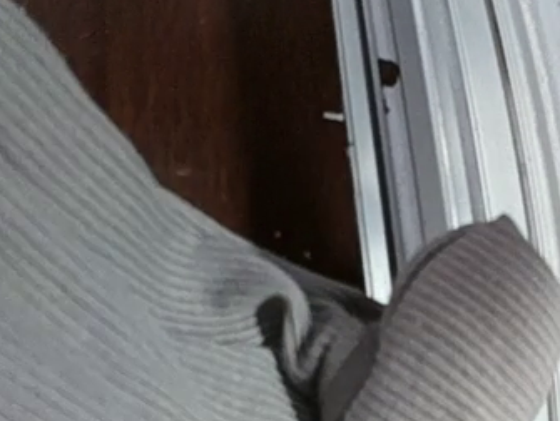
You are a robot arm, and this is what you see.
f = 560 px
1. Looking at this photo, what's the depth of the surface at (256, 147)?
11.0 centimetres
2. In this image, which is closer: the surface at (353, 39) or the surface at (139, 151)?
the surface at (139, 151)
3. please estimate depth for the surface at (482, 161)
15.7 centimetres
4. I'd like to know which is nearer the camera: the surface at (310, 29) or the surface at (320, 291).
the surface at (320, 291)
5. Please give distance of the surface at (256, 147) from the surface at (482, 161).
7.9 centimetres
